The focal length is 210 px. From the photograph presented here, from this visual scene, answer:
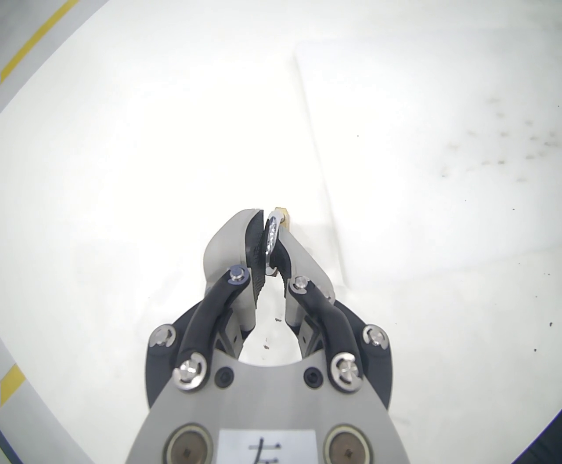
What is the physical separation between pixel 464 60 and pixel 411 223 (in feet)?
0.49

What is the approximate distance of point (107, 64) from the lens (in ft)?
0.58

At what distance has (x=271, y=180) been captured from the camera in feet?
0.54

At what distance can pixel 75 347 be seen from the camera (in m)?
0.17

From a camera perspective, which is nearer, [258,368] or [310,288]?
[258,368]

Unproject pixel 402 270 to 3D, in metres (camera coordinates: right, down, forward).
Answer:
(0.100, 0.030, 0.159)

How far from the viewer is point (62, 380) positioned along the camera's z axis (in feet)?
0.58

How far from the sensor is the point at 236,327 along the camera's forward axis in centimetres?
9.1

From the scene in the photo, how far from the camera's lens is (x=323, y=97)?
164 mm

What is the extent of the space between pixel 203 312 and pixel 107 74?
236 millimetres

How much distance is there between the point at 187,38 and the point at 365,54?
0.15m

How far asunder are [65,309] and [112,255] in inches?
2.76

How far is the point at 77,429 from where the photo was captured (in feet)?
0.58

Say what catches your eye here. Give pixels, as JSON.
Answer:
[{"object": "small brass lock", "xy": [282, 217]}]

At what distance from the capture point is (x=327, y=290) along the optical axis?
3.67 inches

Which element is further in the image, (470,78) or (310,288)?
(470,78)

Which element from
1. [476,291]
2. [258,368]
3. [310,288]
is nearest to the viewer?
[258,368]

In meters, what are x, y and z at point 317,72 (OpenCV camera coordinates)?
(0.036, -0.129, 0.165)
